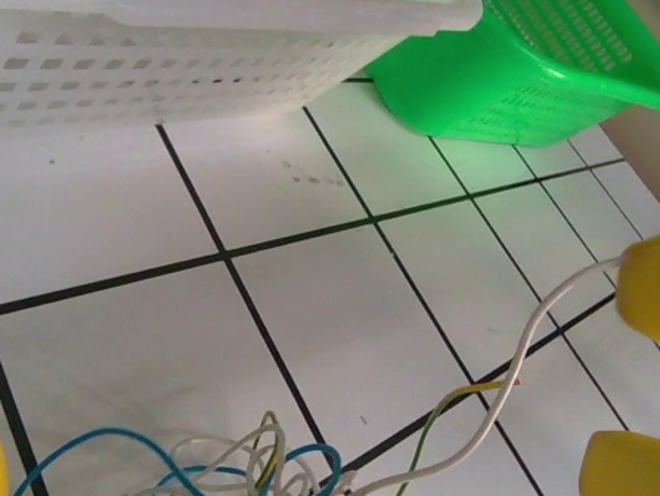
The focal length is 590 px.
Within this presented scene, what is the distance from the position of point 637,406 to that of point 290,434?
25.1cm

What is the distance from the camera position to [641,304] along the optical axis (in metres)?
0.11

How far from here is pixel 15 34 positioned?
0.15 m

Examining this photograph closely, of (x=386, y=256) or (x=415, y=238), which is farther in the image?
(x=415, y=238)

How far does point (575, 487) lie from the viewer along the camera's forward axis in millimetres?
297

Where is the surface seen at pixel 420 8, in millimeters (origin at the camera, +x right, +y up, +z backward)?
(35, 94, -230)

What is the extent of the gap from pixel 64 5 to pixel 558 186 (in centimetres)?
42.3

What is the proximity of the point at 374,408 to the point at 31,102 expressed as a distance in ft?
0.59

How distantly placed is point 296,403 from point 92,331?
8.3 centimetres

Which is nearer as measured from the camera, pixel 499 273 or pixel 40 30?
pixel 40 30

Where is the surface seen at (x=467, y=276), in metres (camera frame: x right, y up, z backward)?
(0.078, -0.016, -0.341)

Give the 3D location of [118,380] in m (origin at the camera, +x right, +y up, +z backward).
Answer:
(-0.072, -0.045, -0.194)

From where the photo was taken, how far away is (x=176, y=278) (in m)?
0.23

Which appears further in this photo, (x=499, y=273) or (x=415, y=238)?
(x=499, y=273)

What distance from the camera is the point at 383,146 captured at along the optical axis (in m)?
0.36

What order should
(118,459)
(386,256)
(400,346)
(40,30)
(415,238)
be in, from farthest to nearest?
(415,238) → (386,256) → (400,346) → (118,459) → (40,30)

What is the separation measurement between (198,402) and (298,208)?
0.12 metres

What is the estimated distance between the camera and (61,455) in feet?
0.56

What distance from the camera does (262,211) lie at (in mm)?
275

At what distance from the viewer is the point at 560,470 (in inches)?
11.73

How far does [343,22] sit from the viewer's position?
0.20m

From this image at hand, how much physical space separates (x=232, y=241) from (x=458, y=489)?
0.14 metres

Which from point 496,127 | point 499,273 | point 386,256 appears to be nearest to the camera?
point 386,256
